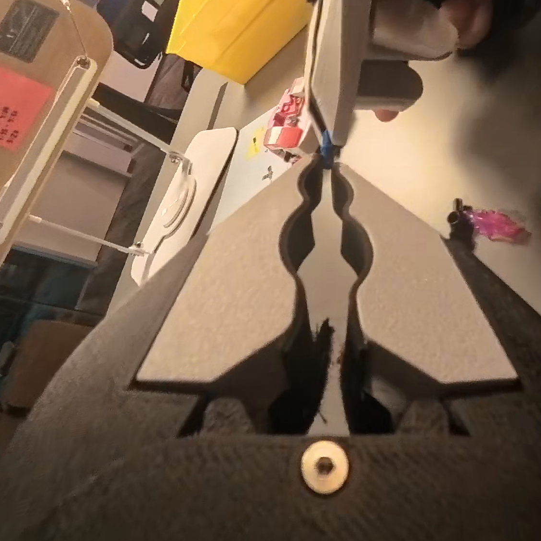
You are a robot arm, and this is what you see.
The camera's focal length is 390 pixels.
- What's the spatial distance between the surface at (59, 284) and the surface at (260, 235)?
- 4.53 m
- Determine whether the surface at (442, 377) or the surface at (37, 336) is closer to the camera.
- the surface at (442, 377)
- For this photo, is the surface at (424, 384) or the surface at (59, 284) closer to the camera?
- the surface at (424, 384)
- Depth of the surface at (76, 159) from the viewer?
- 4.00 m
- From where this photo was taken, how far away is the surface at (18, 243)?
- 3.69 m
- Distance between the surface at (442, 377) and the surface at (76, 159) please
- 4.51 m
- Between the surface at (424, 384) and the surface at (18, 243), how far is it?
- 4.22 m
- In this picture, how far from the camera is the surface at (260, 235)?
- 0.10 m
